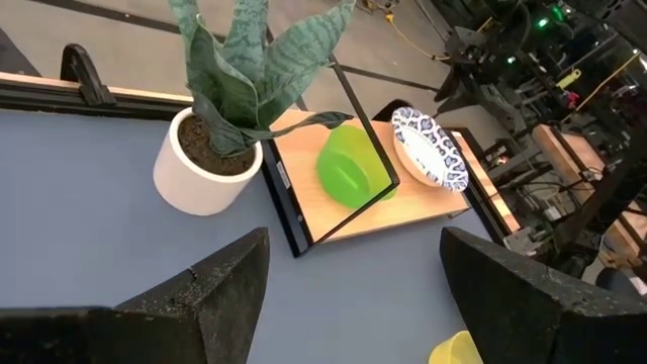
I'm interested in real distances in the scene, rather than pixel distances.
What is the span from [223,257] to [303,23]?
0.264 m

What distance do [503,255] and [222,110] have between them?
9.96 inches

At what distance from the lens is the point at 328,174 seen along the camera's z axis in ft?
1.406

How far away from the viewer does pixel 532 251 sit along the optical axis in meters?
0.790

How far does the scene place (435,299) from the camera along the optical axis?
1.732ft

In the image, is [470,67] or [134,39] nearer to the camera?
[470,67]

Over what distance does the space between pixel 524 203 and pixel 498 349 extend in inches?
160.88

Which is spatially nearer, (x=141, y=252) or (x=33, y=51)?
(x=141, y=252)

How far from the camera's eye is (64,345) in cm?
3.5

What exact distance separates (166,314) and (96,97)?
370 millimetres

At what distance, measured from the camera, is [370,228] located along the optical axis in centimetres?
46.1

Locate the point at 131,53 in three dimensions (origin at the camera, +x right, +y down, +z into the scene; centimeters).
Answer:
(-94.3, -64.3, 157.2)

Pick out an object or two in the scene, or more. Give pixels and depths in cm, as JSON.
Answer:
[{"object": "green bowl", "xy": [348, 166], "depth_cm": 39.5}]

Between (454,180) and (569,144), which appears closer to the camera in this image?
(454,180)

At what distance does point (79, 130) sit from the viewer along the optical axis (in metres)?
0.332

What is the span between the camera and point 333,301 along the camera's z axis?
41.0cm

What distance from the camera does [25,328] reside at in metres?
0.035

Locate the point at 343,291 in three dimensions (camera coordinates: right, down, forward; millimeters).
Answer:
(22, 138, 428)
